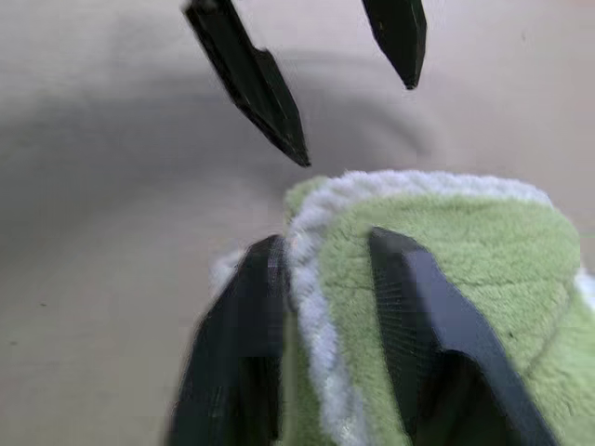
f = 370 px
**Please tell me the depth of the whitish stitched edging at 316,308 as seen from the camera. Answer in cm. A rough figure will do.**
9 cm

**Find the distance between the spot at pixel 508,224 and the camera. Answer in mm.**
115 mm

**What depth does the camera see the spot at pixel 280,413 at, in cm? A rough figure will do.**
7 cm

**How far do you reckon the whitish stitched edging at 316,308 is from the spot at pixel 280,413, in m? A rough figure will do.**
0.03 m

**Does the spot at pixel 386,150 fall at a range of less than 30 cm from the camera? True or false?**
true

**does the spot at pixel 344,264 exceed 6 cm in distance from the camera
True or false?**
true

